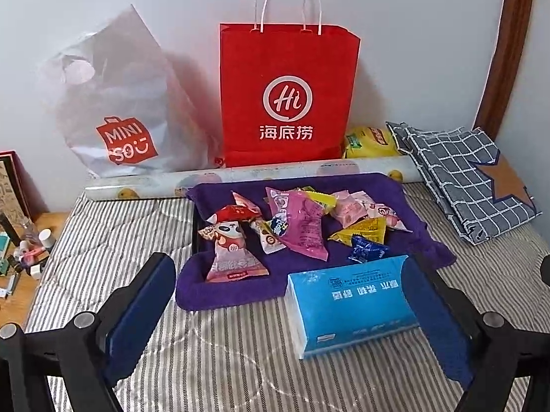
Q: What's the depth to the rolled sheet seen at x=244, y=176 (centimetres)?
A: 51.0 cm.
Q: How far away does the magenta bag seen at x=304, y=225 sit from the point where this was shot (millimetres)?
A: 410 mm.
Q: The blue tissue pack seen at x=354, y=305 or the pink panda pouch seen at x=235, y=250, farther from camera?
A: The pink panda pouch.
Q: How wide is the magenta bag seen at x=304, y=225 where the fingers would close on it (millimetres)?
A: 71 mm.
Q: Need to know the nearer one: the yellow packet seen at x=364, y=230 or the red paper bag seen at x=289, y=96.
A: The yellow packet.
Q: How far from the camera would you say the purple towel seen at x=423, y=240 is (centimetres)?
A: 40.7 cm.
